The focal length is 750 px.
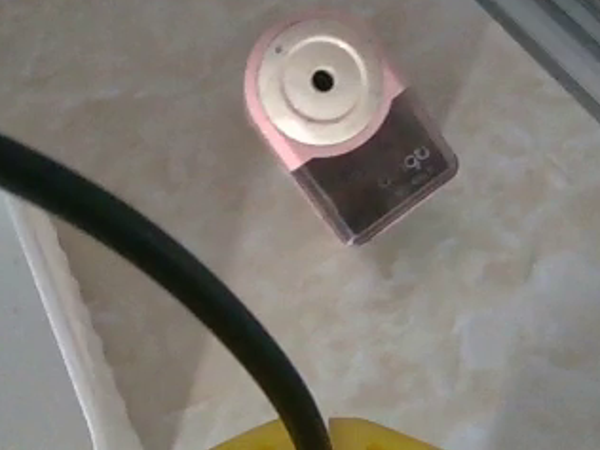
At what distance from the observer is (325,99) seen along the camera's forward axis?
27.3 centimetres

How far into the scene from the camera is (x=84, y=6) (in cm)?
42.1

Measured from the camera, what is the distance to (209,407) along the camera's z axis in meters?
0.32

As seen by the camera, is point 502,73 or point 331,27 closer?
point 331,27

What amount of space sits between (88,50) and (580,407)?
30.4 cm

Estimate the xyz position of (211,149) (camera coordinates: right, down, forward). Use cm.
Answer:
(-4.4, -3.8, 36.8)

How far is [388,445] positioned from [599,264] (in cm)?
25.3

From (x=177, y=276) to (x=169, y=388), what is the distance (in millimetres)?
279

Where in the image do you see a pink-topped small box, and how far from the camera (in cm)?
[346, 122], 27.6 cm

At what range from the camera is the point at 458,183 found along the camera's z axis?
335 mm

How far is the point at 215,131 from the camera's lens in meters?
0.37

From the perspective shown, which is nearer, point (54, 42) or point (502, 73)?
point (502, 73)

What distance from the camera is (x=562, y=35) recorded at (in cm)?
36.9

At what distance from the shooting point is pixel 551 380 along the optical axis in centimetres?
29.7

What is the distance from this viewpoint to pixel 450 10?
14.51 inches

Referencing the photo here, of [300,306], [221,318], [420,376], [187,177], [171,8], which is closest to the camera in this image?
[221,318]

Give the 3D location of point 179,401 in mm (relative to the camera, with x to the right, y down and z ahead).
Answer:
(-52, 75, 326)

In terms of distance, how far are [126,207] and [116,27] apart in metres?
0.38
